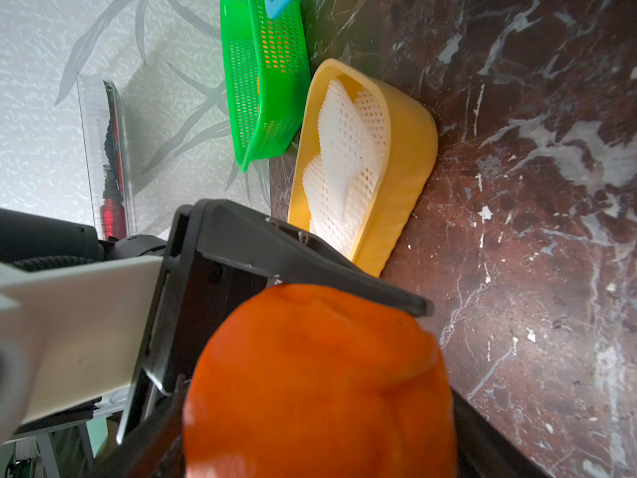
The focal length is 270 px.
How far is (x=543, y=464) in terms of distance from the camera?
18.2 cm

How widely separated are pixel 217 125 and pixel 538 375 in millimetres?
751

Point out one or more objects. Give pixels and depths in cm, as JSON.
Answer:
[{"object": "yellow tray", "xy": [407, 174], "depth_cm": 21.6}, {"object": "bare orange", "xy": [319, 373], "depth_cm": 6.1}]

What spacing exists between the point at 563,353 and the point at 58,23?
90.8cm

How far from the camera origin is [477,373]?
219mm

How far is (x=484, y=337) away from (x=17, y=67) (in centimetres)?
88.3

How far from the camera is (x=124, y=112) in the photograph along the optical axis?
0.611m

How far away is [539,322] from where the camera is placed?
17.7cm

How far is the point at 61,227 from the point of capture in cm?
13.5

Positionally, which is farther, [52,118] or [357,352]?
[52,118]

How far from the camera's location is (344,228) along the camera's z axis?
0.863ft

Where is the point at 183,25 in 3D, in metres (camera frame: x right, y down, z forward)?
(-0.318, -0.468, 0.626)

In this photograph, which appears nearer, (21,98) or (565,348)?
(565,348)

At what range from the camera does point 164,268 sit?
111mm

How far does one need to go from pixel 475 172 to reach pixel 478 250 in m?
0.056

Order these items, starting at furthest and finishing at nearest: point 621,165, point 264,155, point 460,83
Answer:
point 264,155, point 460,83, point 621,165

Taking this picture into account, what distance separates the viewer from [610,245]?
0.145 meters

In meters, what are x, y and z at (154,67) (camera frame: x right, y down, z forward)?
(-0.383, -0.372, 0.619)
